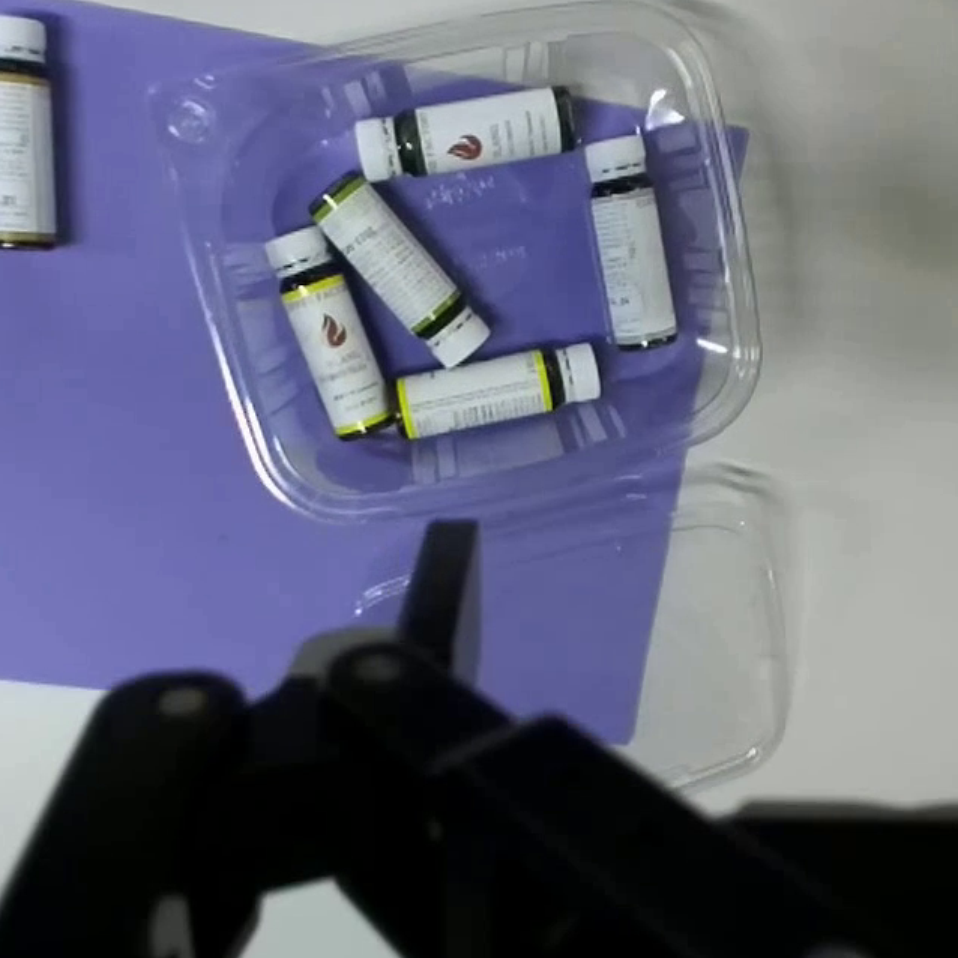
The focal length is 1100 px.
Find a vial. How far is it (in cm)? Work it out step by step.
Pixel: (370, 237)
Edges: (330, 188), (470, 355)
Size in the image = √((470 - 330)² + (355 - 188)²) = 218 px
Physical size ≈ 7.9 cm
Depth = focal length × physical size / size in the image = 1100 × 7.9 / 218 = 39.9 cm
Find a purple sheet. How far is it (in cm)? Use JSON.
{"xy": [63, 545], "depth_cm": 42.6}
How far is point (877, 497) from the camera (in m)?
0.469
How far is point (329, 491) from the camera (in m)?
0.434
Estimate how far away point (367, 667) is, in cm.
11.4
